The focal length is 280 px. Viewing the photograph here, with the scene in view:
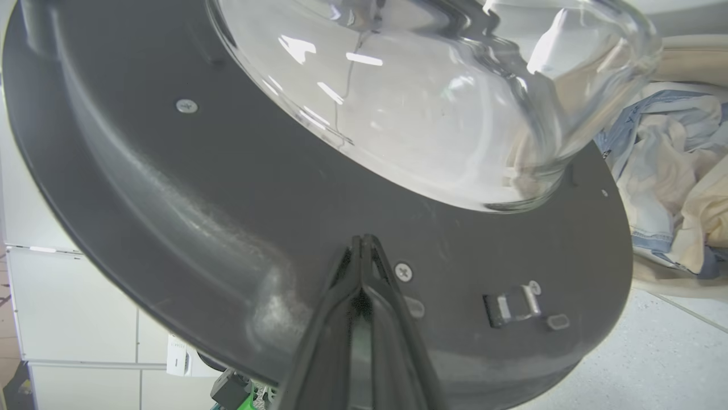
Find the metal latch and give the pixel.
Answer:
(514, 307)

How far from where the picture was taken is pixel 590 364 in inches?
17.55

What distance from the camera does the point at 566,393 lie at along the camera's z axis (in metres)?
0.462

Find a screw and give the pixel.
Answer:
[402,272]

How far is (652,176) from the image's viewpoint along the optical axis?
338mm

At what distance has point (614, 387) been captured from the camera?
1.336ft

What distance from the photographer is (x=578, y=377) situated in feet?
1.488
